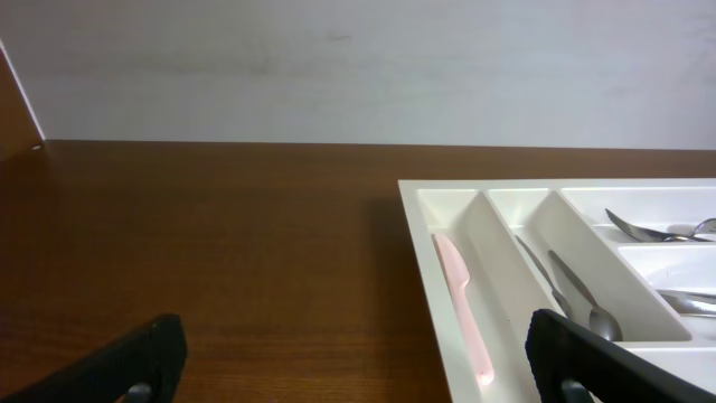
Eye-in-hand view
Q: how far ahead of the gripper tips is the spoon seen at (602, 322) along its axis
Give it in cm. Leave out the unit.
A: 15.6
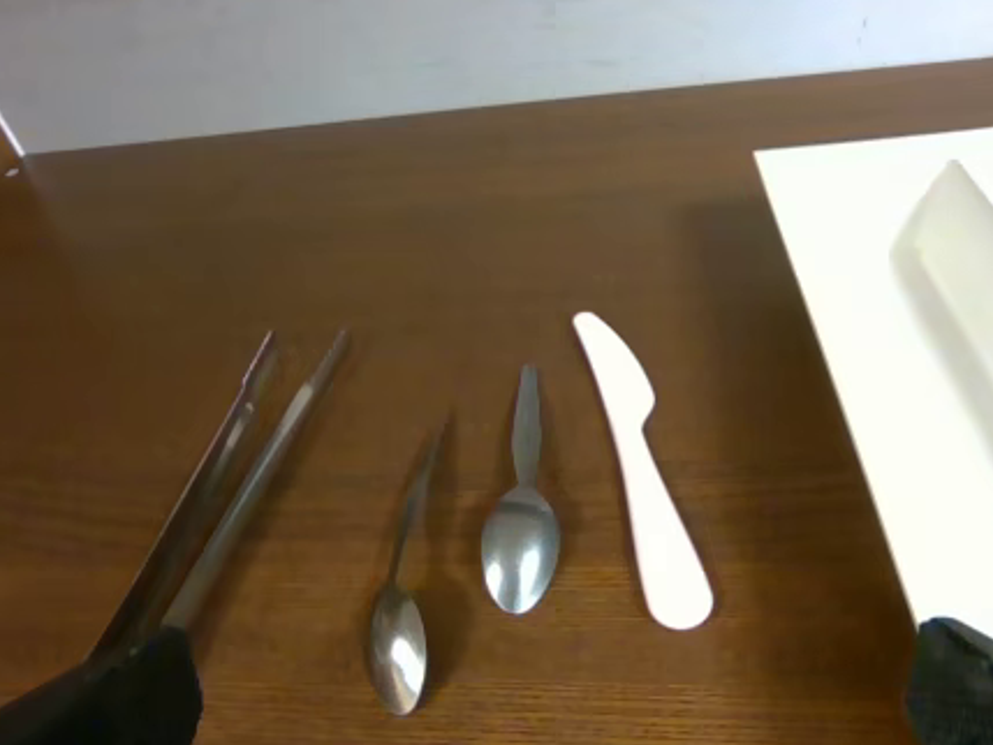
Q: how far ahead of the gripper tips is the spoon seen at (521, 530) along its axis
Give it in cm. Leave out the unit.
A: 15.2
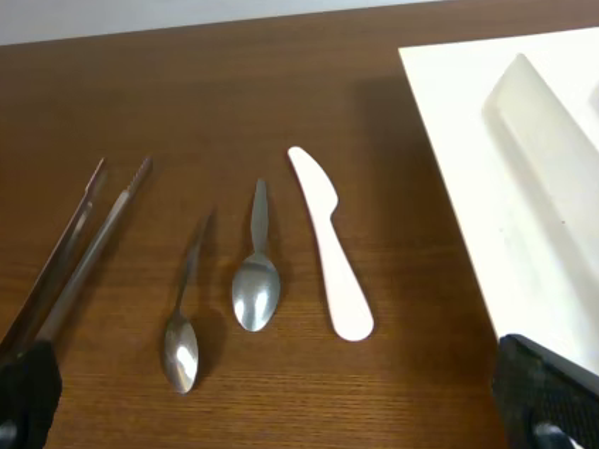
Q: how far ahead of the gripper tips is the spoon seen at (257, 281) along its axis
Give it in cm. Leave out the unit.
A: 15.2
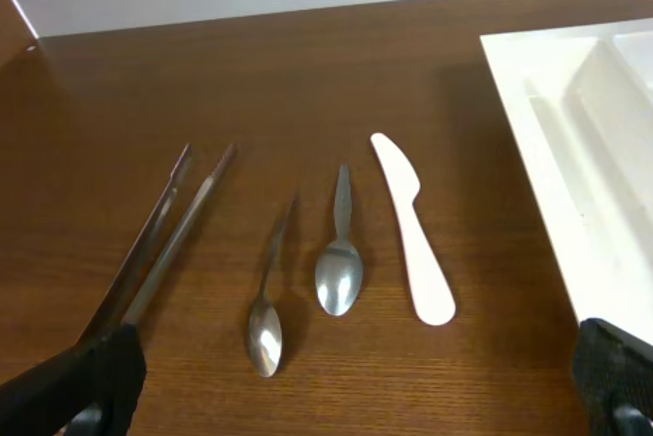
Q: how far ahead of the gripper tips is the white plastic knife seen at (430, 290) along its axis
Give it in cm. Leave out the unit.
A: 14.0
